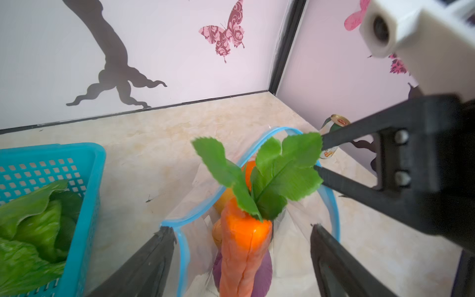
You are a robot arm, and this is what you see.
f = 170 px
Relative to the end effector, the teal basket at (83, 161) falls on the left.
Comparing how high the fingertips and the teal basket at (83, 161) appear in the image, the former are lower.
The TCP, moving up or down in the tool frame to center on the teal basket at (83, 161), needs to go 2.3 inches down.
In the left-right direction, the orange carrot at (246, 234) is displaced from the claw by 0.2 inches right.
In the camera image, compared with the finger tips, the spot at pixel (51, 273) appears lower.
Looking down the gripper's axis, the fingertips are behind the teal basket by 6.5 inches.
